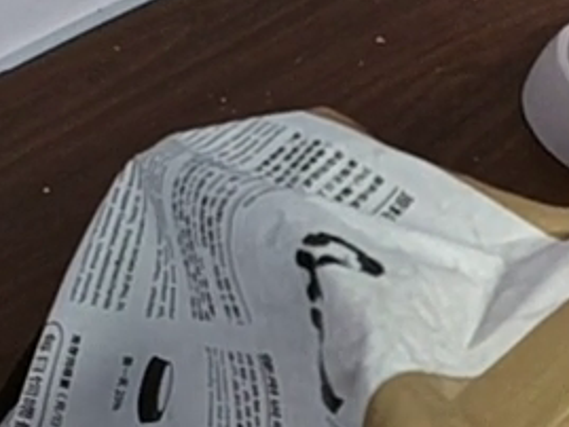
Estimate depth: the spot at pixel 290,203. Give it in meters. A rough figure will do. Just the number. 0.18
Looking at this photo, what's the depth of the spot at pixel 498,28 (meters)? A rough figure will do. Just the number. 0.56
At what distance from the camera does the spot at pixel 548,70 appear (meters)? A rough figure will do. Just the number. 0.48
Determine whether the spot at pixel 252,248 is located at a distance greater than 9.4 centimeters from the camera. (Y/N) Y
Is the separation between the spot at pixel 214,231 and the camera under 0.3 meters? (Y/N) Y
